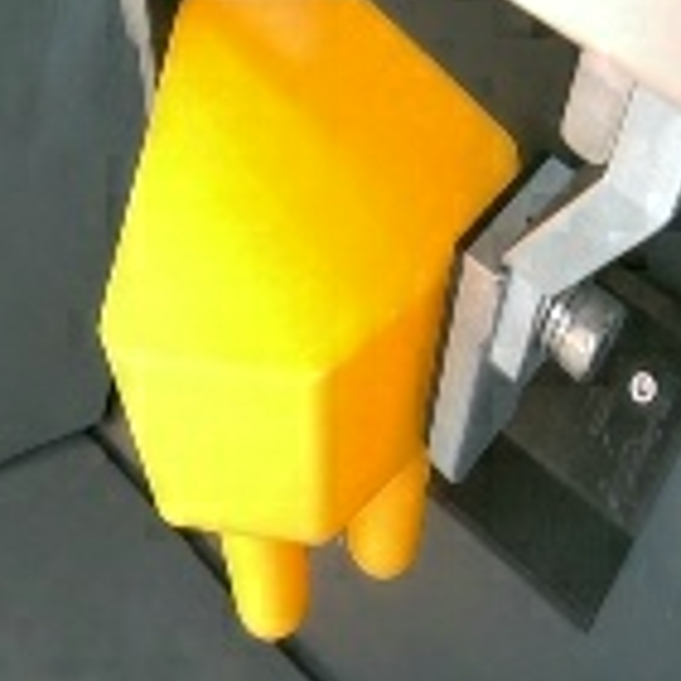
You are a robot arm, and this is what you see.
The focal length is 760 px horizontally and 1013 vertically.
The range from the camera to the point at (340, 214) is 117 millimetres.
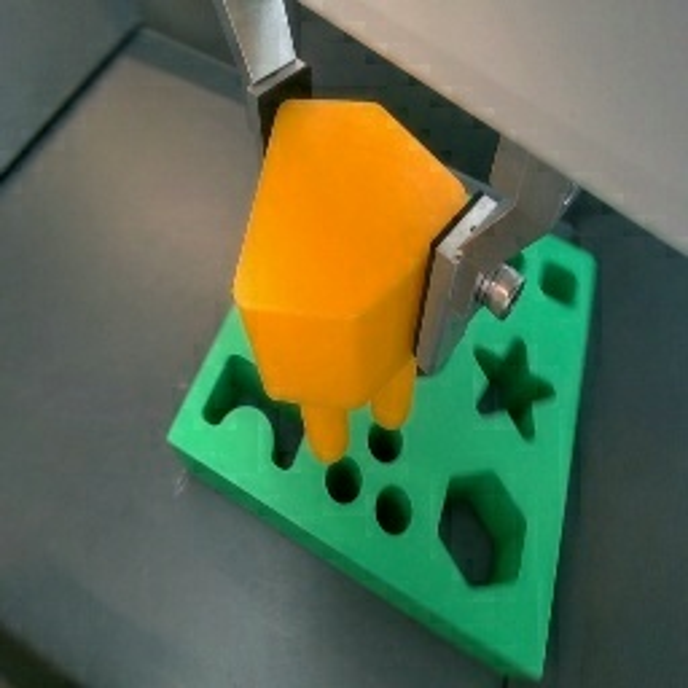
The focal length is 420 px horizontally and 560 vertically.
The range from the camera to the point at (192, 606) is 263 millimetres.
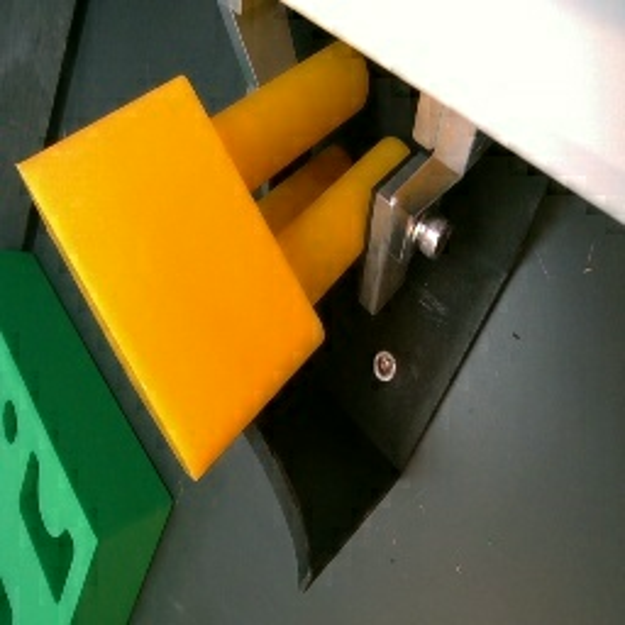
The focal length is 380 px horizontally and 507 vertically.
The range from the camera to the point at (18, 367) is 244 millimetres.
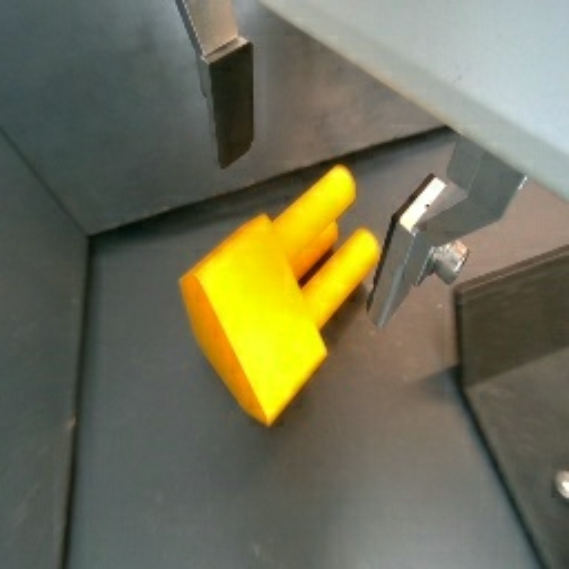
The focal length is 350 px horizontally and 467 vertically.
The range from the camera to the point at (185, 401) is 194 millimetres.
